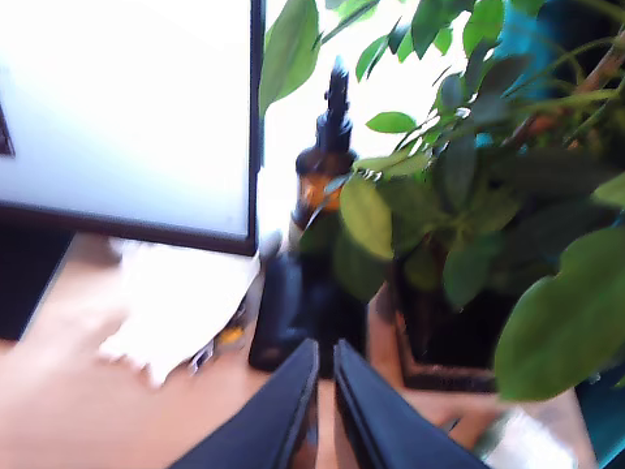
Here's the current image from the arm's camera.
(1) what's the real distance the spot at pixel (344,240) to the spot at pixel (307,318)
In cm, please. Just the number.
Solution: 11.3
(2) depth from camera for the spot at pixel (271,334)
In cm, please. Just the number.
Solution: 48.1
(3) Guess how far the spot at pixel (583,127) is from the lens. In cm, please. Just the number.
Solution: 32.2
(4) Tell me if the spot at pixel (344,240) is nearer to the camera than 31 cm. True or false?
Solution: False
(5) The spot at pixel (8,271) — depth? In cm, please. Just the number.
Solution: 52.4
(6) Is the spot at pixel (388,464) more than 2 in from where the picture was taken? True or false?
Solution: True
